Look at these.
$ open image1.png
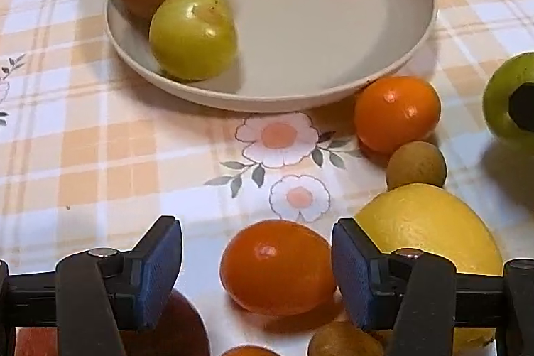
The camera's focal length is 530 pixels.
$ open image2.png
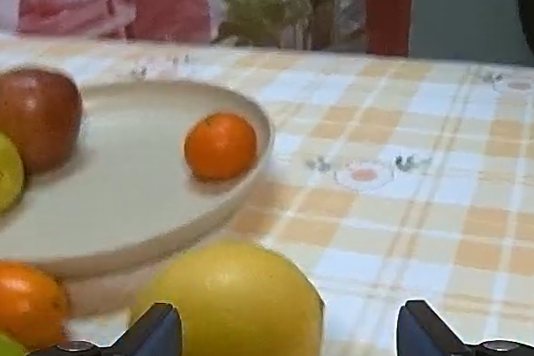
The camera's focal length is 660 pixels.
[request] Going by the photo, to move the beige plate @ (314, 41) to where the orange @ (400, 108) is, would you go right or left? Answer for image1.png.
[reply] right
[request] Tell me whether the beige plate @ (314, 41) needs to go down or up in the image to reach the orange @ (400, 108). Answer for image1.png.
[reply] down
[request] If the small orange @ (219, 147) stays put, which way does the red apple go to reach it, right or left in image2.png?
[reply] right
